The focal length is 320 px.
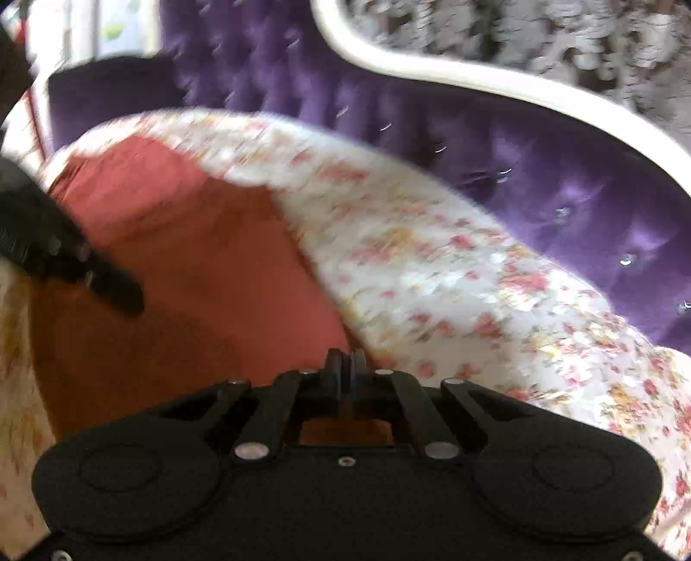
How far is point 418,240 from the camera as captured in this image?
12.37 inches

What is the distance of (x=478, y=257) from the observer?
309 millimetres

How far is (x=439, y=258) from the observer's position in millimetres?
298

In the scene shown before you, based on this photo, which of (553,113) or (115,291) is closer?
(115,291)

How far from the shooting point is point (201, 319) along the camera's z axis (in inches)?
7.75

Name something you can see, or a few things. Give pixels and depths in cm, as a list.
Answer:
- floral sheet [454,276]: 28.2 cm
- rust-red pants [180,259]: 23.1 cm

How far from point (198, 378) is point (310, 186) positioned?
0.266 metres

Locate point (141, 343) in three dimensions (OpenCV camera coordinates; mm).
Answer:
(-135, 40, 177)

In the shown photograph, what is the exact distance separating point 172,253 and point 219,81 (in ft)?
1.941

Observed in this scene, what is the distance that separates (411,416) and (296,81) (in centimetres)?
64.1

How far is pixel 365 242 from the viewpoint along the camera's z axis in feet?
0.983

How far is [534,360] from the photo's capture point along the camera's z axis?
0.219m

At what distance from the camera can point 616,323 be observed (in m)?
0.269

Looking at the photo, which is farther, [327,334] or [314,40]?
[314,40]

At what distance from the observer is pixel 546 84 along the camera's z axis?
30.1 centimetres

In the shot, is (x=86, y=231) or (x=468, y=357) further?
(x=86, y=231)

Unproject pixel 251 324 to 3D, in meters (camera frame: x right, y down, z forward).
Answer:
(-0.063, 0.027, 0.202)

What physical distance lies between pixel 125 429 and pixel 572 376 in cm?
28.2
